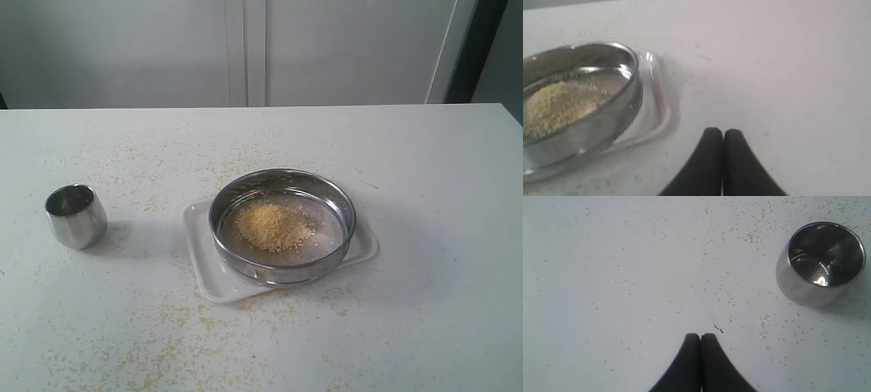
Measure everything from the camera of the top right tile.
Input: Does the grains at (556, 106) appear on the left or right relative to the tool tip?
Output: Left.
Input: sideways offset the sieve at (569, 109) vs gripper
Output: Left by 18.1 centimeters.
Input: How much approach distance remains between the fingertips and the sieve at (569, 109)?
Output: ~26.0 centimeters.
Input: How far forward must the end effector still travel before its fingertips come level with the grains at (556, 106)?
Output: ~26.2 centimeters.
